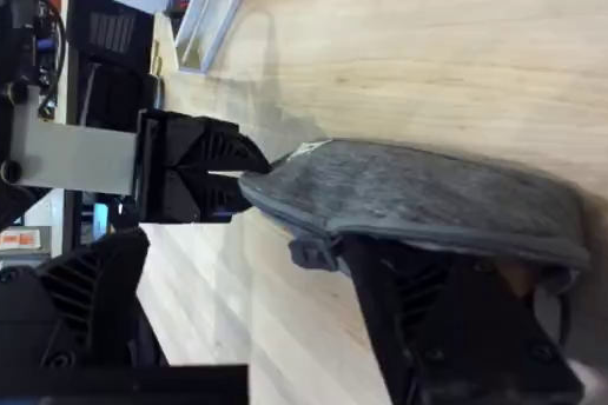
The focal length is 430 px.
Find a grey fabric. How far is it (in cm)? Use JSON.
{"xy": [442, 201], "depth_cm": 20.2}
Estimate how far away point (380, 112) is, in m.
0.31
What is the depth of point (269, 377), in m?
0.45
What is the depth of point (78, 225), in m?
2.36
